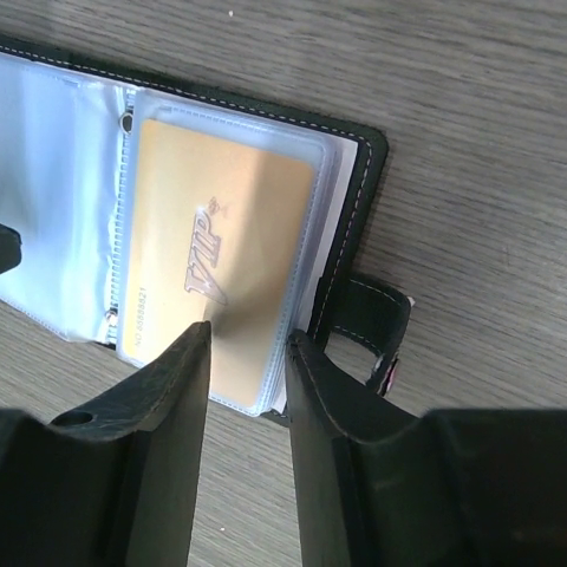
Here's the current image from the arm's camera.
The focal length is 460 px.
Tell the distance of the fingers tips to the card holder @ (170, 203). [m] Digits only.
0.049
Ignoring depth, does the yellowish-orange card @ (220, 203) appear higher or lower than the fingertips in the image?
Higher.
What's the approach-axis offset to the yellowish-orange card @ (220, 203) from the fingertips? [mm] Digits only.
23
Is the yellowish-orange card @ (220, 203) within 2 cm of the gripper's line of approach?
No.
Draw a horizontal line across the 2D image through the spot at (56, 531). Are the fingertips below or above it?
Above.
